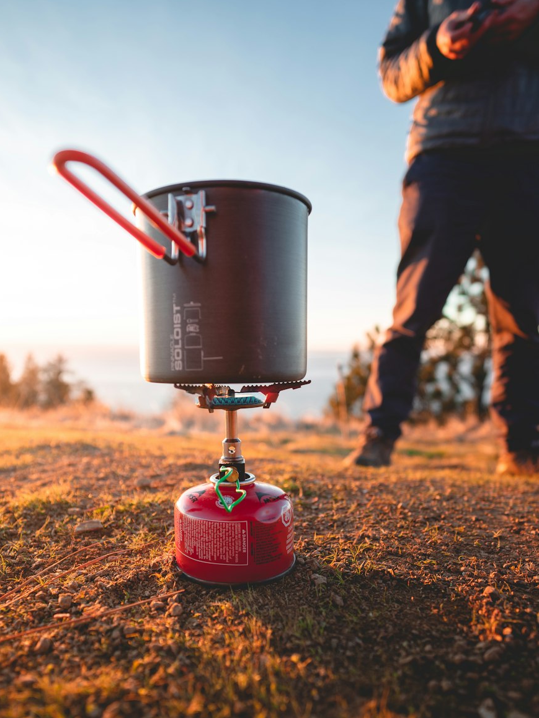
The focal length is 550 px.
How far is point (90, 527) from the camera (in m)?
0.490
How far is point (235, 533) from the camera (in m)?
0.389
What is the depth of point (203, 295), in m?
0.384
